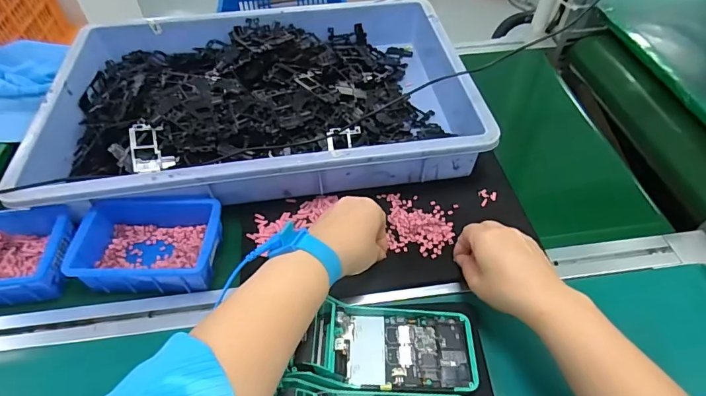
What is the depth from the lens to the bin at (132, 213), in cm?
47.7
